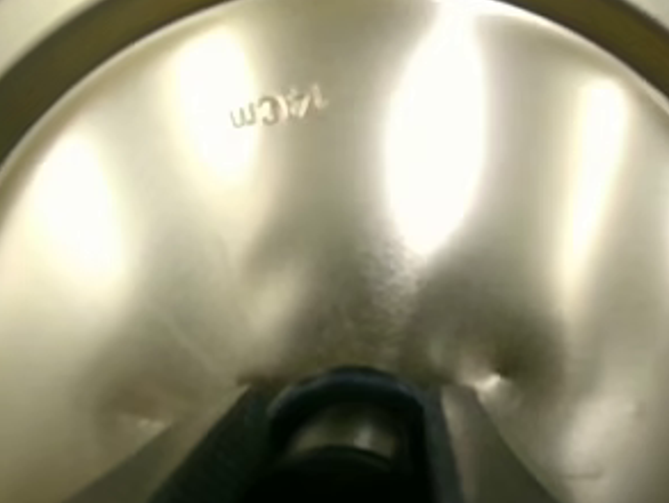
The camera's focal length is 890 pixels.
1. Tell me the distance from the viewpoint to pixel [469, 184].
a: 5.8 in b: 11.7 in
a
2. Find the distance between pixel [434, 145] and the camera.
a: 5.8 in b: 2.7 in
a
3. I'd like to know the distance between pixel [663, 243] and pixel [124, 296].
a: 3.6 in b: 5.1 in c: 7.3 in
a
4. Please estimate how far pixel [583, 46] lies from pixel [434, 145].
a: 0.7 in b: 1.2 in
b
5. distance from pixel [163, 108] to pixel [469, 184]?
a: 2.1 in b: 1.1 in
a
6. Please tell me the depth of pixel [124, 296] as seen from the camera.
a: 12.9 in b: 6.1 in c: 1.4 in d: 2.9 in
b
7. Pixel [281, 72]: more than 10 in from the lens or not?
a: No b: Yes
a
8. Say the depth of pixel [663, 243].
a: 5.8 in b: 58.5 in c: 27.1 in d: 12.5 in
a
